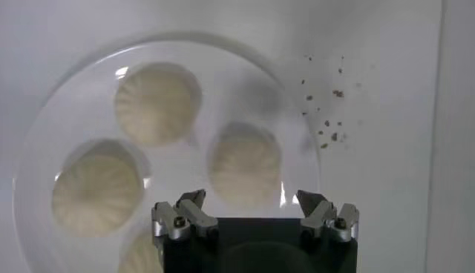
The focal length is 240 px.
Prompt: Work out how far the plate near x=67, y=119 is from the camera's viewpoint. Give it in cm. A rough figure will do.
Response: Somewhere near 25 centimeters.

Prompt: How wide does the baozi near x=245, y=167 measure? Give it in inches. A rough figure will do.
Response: That'd be about 3 inches.

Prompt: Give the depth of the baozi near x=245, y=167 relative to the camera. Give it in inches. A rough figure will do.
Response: Depth: 12 inches.

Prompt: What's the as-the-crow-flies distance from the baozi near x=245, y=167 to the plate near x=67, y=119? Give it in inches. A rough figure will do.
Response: About 8 inches.

